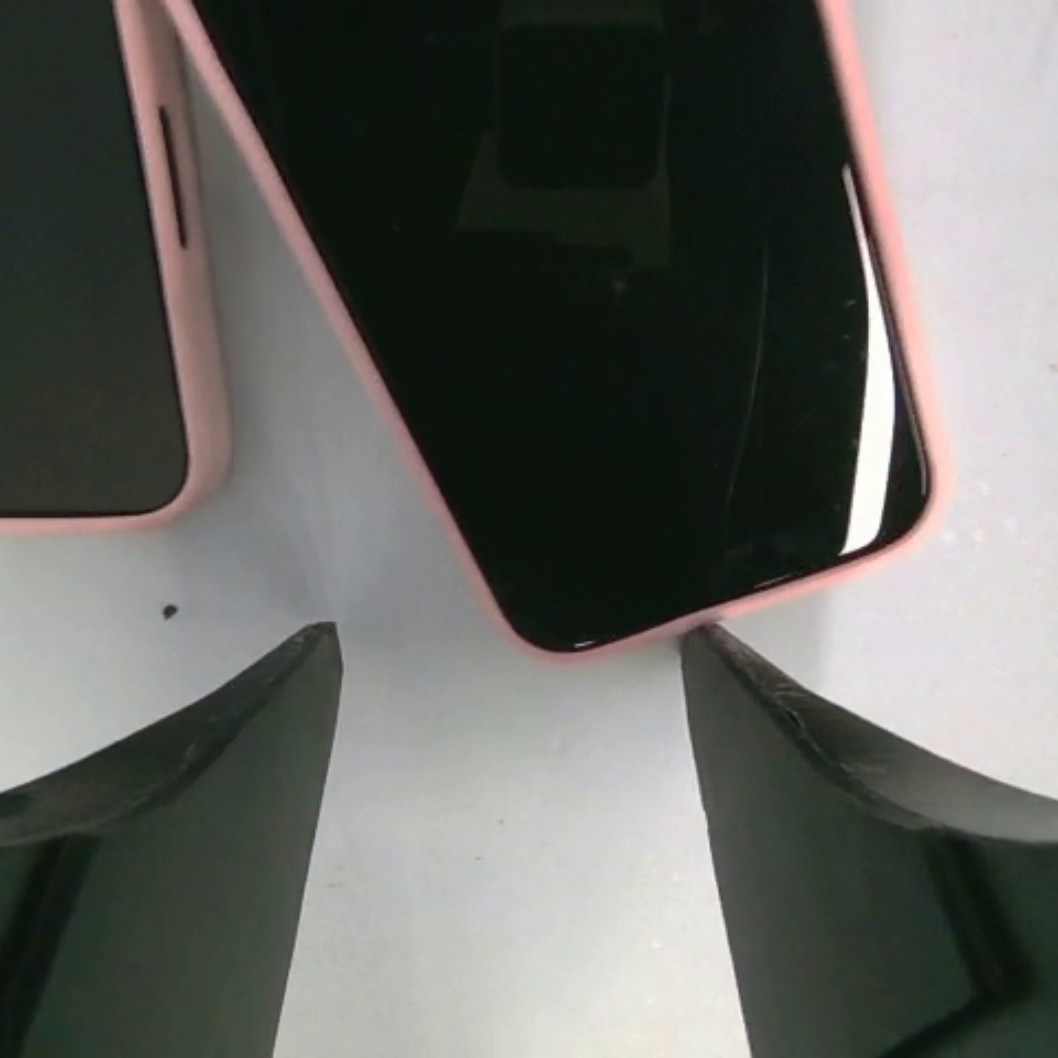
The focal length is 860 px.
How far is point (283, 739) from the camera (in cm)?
11.8
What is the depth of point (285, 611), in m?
0.152
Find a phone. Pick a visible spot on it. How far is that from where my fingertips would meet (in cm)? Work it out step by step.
Where the fingertips would meet: pixel (512, 638), depth ≈ 14.9 cm
Phone: pixel (591, 232), depth ≈ 12.1 cm
Forward = object depth - fingertip depth = 12.1 - 14.9 = -2.8 cm
Right of the fingertips ≈ 1.1 cm
Down from the fingertips ≈ -6.0 cm
Straight-line distance = √(forward² + right² + down²) = √((-2.8)² + 1.1² + (-6.0)²) = 6.7 cm
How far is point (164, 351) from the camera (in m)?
0.127
